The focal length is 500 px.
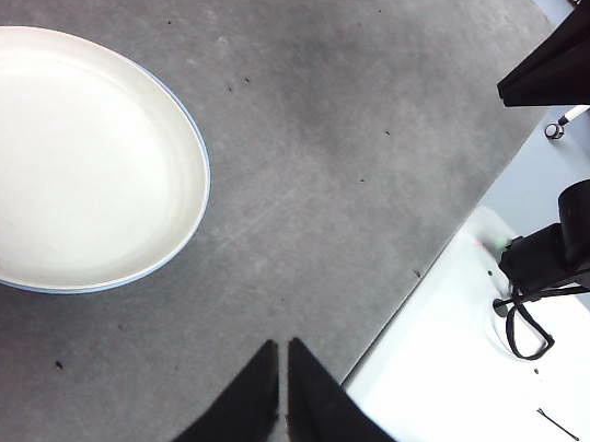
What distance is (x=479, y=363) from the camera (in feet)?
1.537

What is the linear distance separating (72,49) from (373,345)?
12.88 inches

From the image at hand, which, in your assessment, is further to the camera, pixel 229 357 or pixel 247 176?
pixel 247 176

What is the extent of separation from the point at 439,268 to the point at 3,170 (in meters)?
0.385

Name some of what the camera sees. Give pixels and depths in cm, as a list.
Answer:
- white plate (51, 158): 33.8 cm

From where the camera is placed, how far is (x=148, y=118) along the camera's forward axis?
37.4 centimetres

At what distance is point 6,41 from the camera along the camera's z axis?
13.01 inches

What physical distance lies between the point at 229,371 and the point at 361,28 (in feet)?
1.434

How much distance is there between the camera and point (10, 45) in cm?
33.3

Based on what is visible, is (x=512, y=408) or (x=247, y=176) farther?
(x=512, y=408)

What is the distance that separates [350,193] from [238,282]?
0.158m

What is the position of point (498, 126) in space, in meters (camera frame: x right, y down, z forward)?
(0.264, -0.123, 0.657)

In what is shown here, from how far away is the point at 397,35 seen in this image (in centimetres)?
63.2

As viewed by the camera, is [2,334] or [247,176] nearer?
[2,334]

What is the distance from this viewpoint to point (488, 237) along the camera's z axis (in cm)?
55.4

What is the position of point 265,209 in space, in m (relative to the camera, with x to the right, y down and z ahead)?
(-0.026, -0.010, 0.428)

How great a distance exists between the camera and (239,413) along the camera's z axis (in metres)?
0.085

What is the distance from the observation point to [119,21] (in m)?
0.433
